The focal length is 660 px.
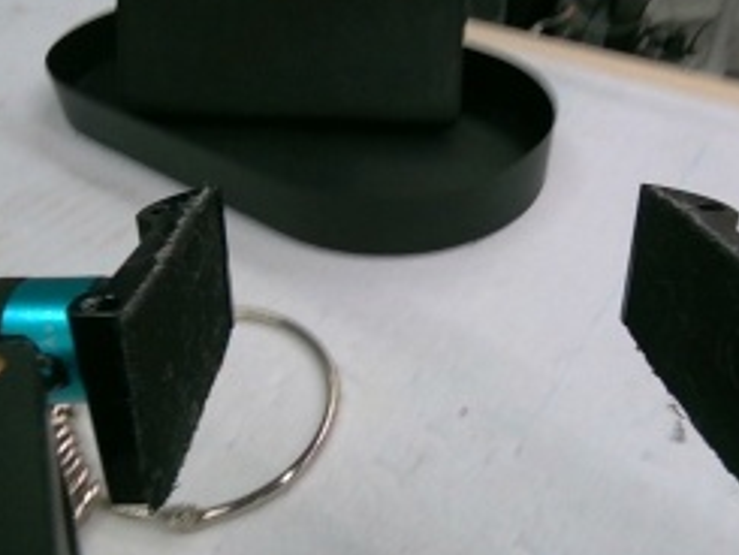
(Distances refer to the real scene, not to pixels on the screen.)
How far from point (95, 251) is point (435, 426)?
16.4cm

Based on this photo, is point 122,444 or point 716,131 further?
point 716,131

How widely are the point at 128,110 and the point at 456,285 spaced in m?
0.23

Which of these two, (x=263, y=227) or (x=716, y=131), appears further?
(x=716, y=131)

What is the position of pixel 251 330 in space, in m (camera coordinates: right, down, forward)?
(-0.043, 0.019, 0.239)

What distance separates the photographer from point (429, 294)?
250 mm

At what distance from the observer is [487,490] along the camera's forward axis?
0.617 ft

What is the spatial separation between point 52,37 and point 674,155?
0.41 m

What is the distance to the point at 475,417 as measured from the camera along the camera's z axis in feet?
0.68

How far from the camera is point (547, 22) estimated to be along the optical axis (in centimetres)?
160.6

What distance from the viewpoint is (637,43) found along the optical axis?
5.953 ft

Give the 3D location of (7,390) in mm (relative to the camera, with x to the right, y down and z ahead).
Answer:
(-37, 12, 68)

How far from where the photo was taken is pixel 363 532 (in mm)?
180

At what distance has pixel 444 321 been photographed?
239 mm

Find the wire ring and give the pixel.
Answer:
(297, 405)

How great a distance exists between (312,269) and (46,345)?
0.595 feet

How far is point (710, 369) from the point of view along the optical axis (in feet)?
0.28

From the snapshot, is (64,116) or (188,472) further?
(64,116)
